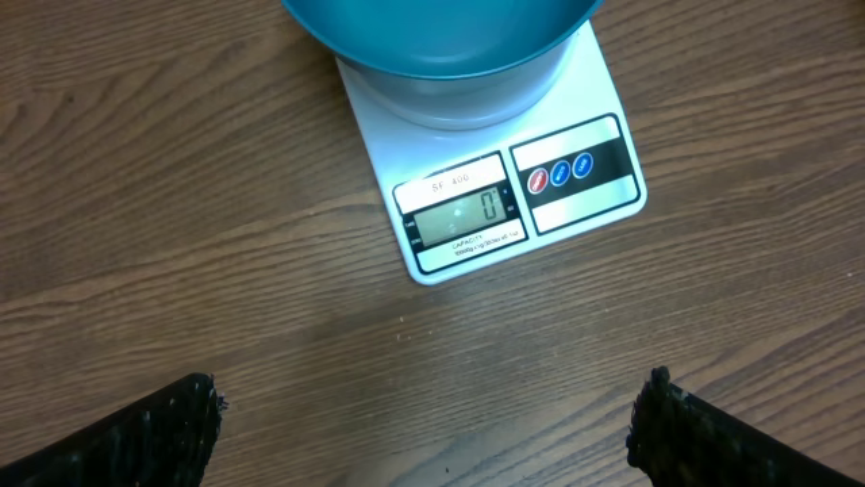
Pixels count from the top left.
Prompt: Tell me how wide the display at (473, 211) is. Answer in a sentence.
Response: The breadth of the display at (473, 211) is about 19 millimeters.

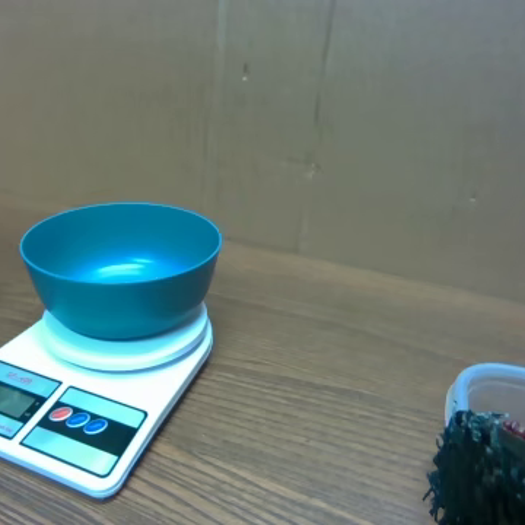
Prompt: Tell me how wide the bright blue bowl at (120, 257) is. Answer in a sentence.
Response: The breadth of the bright blue bowl at (120, 257) is about 136 millimeters.

